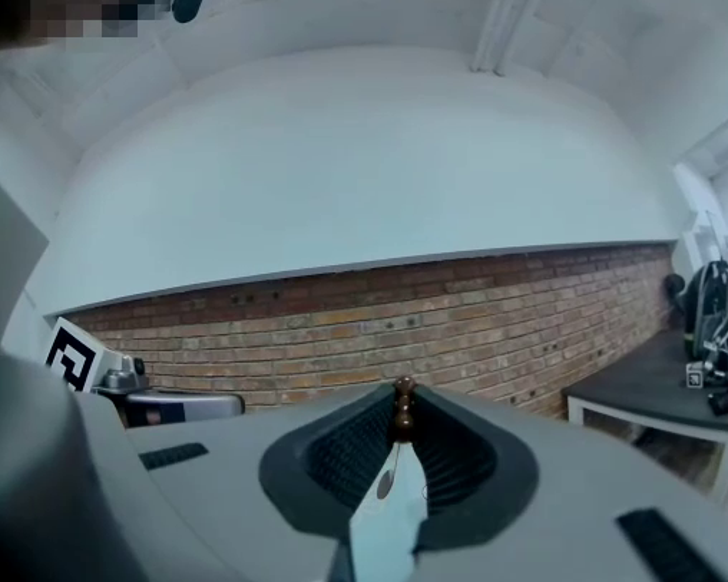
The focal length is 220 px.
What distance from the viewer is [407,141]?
81.0cm

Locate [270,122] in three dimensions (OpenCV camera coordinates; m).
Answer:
(-0.491, -0.809, 0.876)

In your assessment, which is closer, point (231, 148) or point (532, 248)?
point (532, 248)

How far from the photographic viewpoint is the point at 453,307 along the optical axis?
2.653 ft

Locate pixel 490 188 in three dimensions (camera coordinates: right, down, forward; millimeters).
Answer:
(518, -433, 745)

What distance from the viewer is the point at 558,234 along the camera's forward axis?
68.7 centimetres

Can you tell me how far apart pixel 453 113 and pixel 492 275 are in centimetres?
84.7

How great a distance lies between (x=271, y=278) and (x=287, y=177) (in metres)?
0.41

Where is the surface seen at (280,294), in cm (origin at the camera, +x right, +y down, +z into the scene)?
(-34.1, 1.6, 87.1)

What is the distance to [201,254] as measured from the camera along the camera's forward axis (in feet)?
2.54

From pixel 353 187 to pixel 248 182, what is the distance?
45.0 cm

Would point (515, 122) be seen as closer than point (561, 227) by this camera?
No

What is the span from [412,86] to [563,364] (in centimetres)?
164.2

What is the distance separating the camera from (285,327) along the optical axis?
847 millimetres

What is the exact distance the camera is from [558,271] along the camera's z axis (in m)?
0.79

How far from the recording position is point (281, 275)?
0.78 meters

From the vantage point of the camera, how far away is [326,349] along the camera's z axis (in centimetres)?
82.1

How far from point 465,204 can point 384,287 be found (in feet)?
1.50

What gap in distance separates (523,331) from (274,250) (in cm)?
105.1

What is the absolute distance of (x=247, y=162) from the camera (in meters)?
0.84

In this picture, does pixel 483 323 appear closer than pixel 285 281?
Yes
